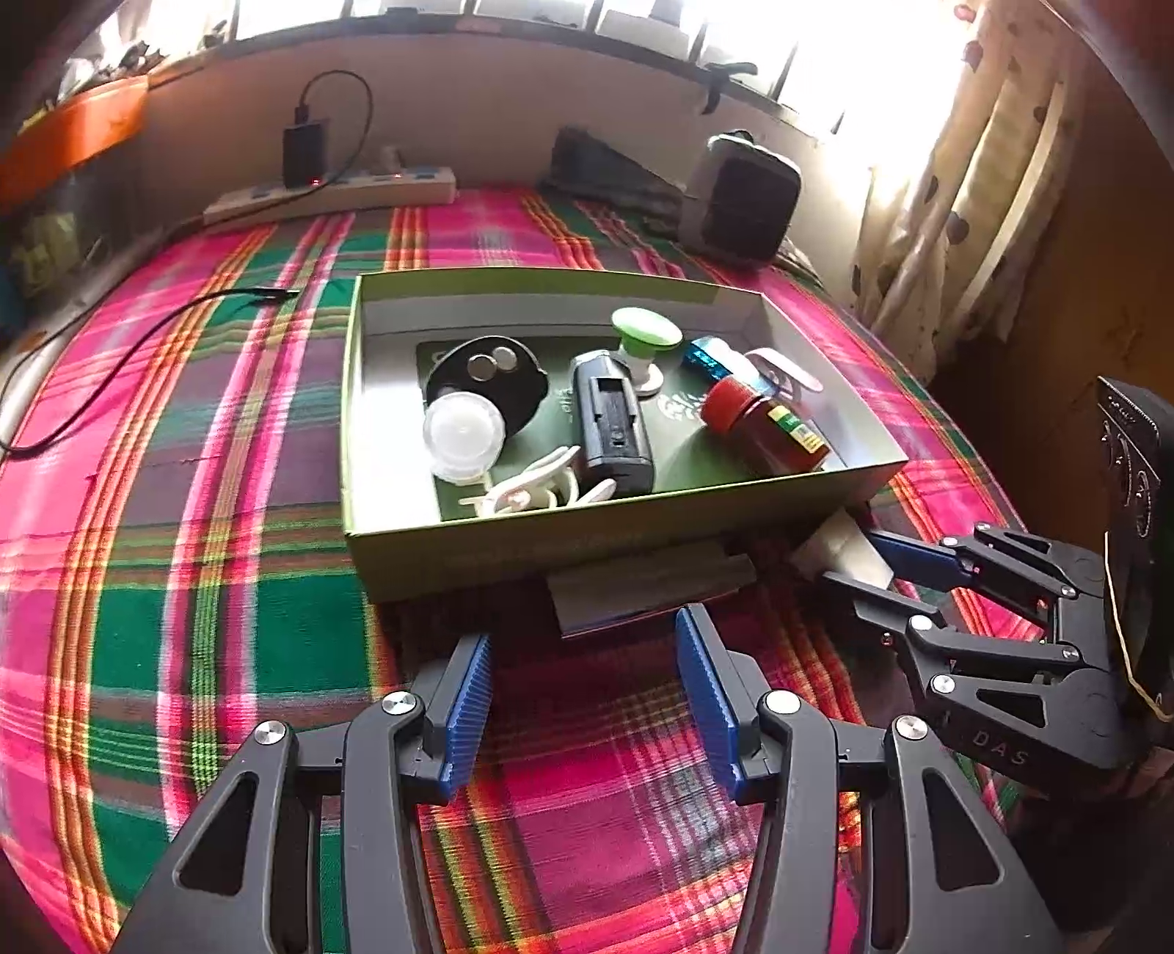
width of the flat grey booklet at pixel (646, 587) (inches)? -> In reality, the flat grey booklet at pixel (646, 587) is 0.8in wide.
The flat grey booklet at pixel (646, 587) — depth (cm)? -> From where the picture was taken, the flat grey booklet at pixel (646, 587) is about 14.0cm away.
